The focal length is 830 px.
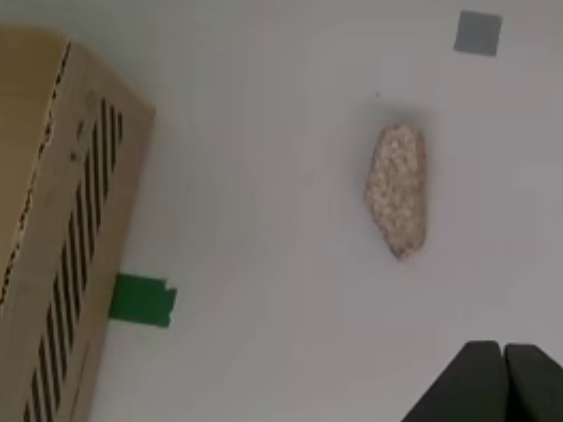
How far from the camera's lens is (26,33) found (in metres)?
0.416

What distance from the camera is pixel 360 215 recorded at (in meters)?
0.470

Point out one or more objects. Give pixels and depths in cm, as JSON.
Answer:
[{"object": "rock", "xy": [397, 189], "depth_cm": 44.3}]

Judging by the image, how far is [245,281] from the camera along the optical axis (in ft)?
1.561

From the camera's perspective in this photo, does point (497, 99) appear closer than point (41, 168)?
No

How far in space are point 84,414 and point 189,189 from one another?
135mm

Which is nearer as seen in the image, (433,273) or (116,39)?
(433,273)

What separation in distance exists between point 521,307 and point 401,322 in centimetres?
6.6

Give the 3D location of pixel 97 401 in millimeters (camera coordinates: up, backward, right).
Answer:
(-104, -477, -98)

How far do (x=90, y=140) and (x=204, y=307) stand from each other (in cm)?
11.2

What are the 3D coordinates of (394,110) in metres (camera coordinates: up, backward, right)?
(0.058, -0.480, 0.067)

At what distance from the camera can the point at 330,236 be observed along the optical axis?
18.56 inches

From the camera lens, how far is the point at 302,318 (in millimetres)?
464

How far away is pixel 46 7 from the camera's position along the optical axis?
0.539 metres

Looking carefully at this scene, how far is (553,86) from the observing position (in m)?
0.464

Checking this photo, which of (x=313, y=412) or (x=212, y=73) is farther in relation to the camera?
(x=212, y=73)

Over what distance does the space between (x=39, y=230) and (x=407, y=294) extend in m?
0.190

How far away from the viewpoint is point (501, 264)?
447 mm
